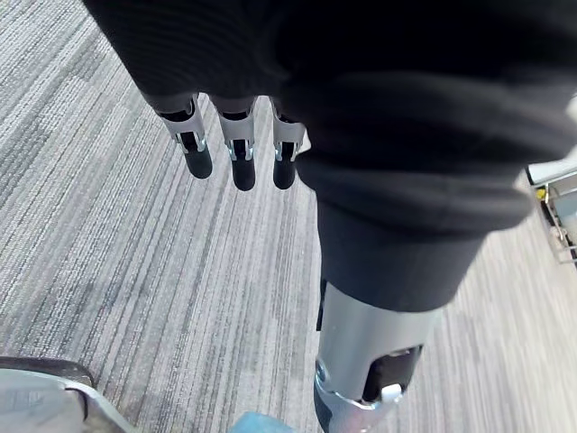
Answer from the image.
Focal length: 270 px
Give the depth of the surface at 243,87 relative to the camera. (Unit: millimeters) 74 millimeters.
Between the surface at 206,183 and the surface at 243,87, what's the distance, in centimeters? 44.3 centimeters.
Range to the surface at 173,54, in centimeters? 6.7 centimeters.
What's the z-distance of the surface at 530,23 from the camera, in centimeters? 3.8 centimeters.
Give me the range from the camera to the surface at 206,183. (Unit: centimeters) 49.1 centimeters.
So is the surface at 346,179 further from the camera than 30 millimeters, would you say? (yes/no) Yes.
